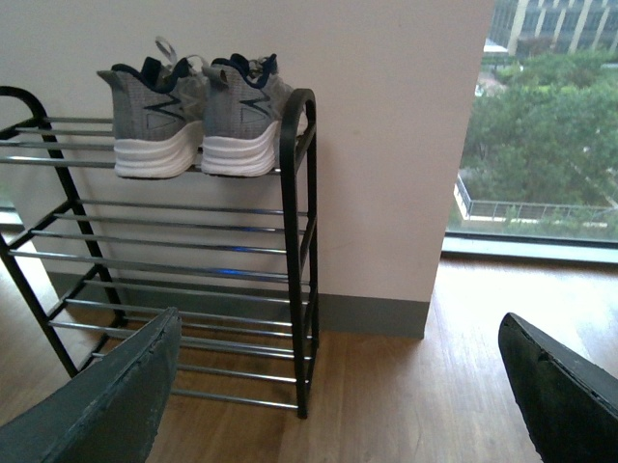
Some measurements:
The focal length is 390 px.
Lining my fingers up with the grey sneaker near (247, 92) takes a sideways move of 7 centimetres to the left.
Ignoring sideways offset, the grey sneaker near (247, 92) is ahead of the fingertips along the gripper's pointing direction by 35 centimetres.
